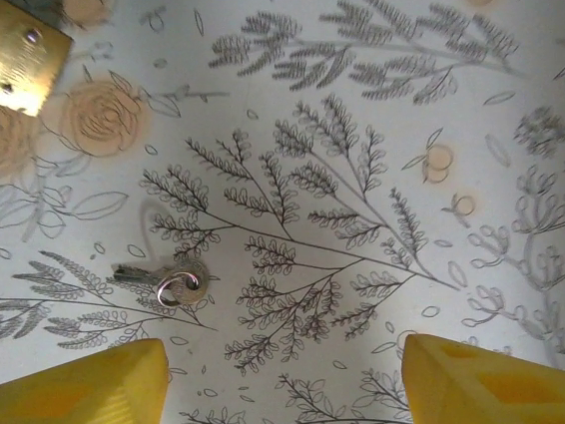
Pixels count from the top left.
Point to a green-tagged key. I can't spot any green-tagged key.
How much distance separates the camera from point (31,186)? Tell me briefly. It's 13.7cm away.
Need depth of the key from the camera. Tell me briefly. It's 14.1cm away.
